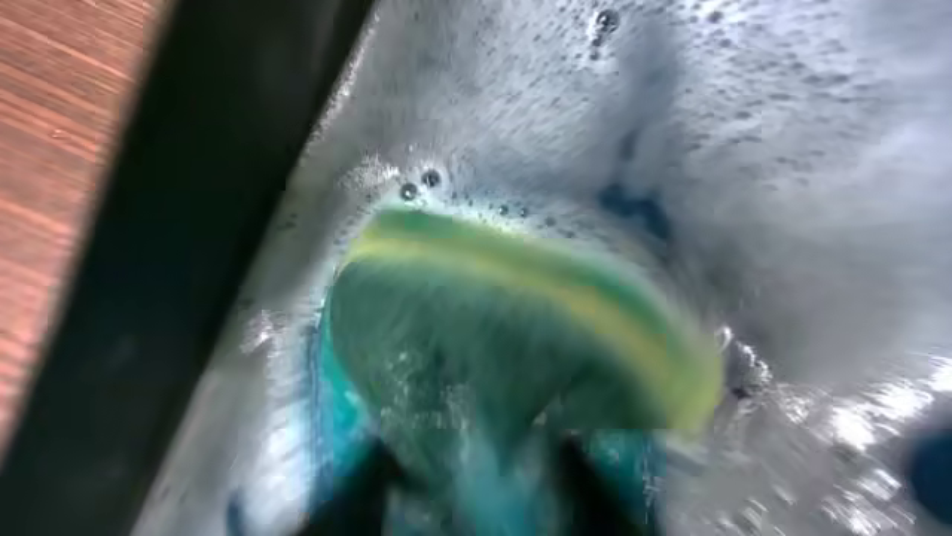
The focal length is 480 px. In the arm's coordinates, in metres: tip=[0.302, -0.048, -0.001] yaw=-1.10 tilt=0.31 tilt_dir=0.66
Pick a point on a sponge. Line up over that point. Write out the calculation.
Sponge: at (506, 328)
Going straight down, the gripper lands at: (476, 414)
Gap right in the image ≈ 0.006 m
Gap up in the image ≈ 0.021 m
Image right, in the arm's axes = (cos(yaw), sin(yaw)) = (cos(-1.10), sin(-1.10)) = (0.454, -0.891)
Image up, in the arm's axes = (-sin(yaw), cos(yaw)) = (0.891, 0.454)
Move = gap right × image right + gap up × image up = 0.006 × (0.454, -0.891) + 0.021 × (0.891, 0.454) = (0.021, 0.004) m
Target = tip + move = (0.302, -0.048) + (0.021, 0.004) = (0.323, -0.044) m
Distance to move = √(0.021² + 0.004²) = 0.021 m
Lined up before moving (within 0.02 m)? 0.021 ≥ 0.02, so no
